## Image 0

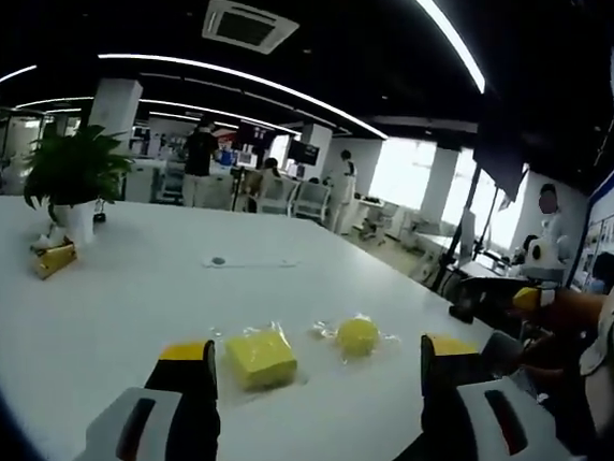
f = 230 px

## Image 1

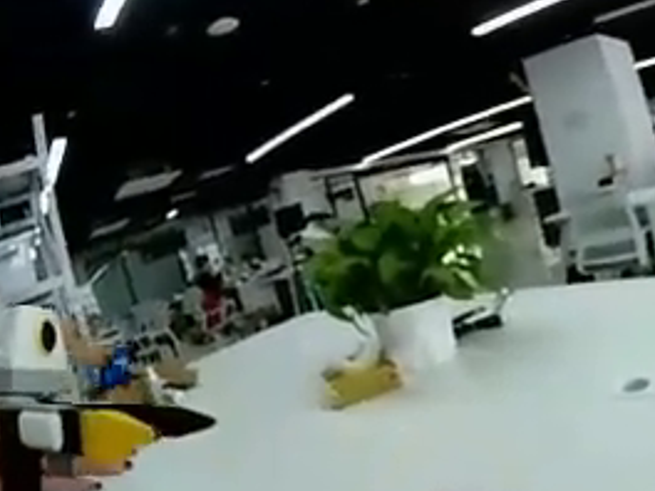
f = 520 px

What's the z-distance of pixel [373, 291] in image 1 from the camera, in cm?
94.2 cm

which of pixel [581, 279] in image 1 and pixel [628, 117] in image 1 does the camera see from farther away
Pixel [628, 117] in image 1

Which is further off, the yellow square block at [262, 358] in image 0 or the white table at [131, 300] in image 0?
The white table

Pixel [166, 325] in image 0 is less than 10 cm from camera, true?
Nope

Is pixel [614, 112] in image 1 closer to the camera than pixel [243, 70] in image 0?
Nope

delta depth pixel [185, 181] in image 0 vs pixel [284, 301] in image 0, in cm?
207.5 cm

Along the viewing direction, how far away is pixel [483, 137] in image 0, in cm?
58.5 cm

